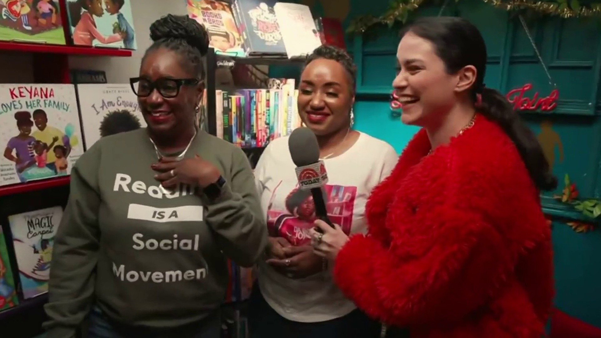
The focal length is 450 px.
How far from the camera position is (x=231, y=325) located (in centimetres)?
211

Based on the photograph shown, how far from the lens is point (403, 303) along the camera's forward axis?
849 mm

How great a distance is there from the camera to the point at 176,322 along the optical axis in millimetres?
1139

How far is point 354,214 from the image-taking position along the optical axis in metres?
1.26

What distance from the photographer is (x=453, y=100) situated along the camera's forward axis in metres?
0.94

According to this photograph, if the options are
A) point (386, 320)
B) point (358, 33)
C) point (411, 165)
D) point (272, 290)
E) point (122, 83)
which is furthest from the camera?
point (358, 33)

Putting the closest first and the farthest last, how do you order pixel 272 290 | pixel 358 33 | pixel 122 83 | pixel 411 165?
pixel 411 165
pixel 272 290
pixel 122 83
pixel 358 33

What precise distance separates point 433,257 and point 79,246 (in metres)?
0.86

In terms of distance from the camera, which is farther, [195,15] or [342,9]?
[342,9]

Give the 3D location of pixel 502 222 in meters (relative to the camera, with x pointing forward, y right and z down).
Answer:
(0.81, 0.36, 0.10)

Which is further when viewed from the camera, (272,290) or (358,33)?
(358,33)

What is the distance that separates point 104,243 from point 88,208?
0.31 feet

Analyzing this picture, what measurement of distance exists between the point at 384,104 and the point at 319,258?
5.66ft

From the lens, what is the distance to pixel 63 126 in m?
1.50

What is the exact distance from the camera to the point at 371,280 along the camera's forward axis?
3.10ft

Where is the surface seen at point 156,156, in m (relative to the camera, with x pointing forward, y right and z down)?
(1.17, -0.37, -0.03)

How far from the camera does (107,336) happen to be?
1.16 meters

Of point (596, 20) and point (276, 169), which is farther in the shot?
point (596, 20)

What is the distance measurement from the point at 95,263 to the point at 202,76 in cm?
56

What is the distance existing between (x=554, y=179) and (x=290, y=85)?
166 centimetres

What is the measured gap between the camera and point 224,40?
2.09m

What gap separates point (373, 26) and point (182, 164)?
1936 millimetres

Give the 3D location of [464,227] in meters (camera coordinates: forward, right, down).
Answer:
(0.78, 0.28, 0.10)
